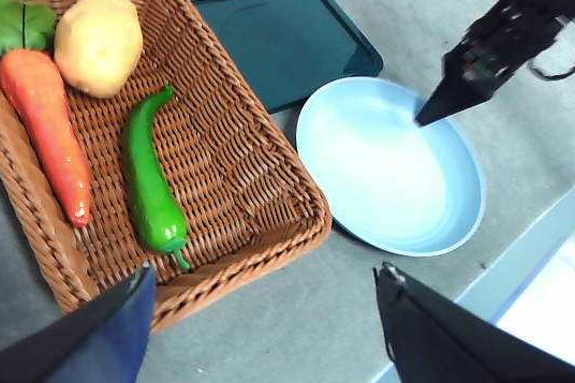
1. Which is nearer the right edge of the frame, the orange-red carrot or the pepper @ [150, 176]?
the pepper
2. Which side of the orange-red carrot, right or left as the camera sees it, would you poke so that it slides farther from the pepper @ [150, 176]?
right
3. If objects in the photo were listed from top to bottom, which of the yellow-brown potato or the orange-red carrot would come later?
the orange-red carrot
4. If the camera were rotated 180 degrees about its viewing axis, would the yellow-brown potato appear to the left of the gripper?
no
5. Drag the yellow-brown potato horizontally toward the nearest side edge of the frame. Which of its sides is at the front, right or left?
left
